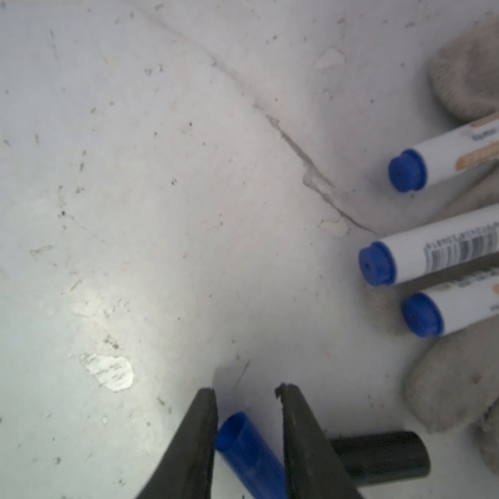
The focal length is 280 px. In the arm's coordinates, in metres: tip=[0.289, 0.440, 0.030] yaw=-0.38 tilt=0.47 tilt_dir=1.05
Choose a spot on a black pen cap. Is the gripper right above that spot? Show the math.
Black pen cap: at (384, 458)
Where the gripper would land: (241, 389)
Gap right in the picture: about 0.048 m
Gap up in the picture: about -0.017 m
Picture right, in the arm's axes = (cos(yaw), sin(yaw)) = (cos(-0.38), sin(-0.38)) = (0.929, -0.371)
Picture up, in the arm's axes = (-sin(yaw), cos(yaw)) = (0.371, 0.929)
Move = gap right * picture right + gap up * picture up = 0.048 * (0.929, -0.371) + (-0.017) * (0.371, 0.929) = (0.038, -0.034) m
New position = tip + move = (0.289, 0.440) + (0.038, -0.034) = (0.327, 0.406) m
Distance to move = sqrt(0.038^2 + (-0.034)^2) = 0.051 m
Lined up (within 0.02 m)? 0.051 >= 0.02, so no
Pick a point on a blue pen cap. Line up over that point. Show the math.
Blue pen cap: at (246, 449)
Where the gripper would land: (241, 389)
Gap right in the picture: about 0.001 m
Gap up in the picture: about -0.014 m
Picture right, in the arm's axes = (cos(yaw), sin(yaw)) = (cos(-0.38), sin(-0.38)) = (0.929, -0.371)
Picture up, in the arm's axes = (-sin(yaw), cos(yaw)) = (0.371, 0.929)
Move = gap right * picture right + gap up * picture up = 0.001 * (0.929, -0.371) + (-0.014) * (0.371, 0.929) = (-0.004, -0.013) m
New position = tip + move = (0.289, 0.440) + (-0.004, -0.013) = (0.285, 0.427) m
Distance to move = sqrt((-0.004)^2 + (-0.013)^2) = 0.014 m
Lined up already (within 0.02 m)? 0.014 < 0.02, so yes
